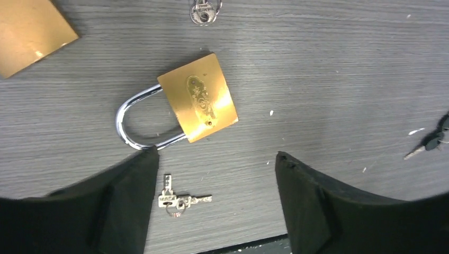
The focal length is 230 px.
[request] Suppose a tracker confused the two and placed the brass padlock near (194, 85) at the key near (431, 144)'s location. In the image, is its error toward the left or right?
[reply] Right
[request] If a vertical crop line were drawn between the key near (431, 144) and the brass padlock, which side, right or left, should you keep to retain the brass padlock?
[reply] Left
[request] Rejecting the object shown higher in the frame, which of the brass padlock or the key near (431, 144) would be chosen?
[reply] The key
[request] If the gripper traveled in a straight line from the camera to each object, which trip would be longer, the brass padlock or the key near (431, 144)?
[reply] The key
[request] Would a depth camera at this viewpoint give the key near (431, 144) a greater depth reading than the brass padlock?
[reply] Yes
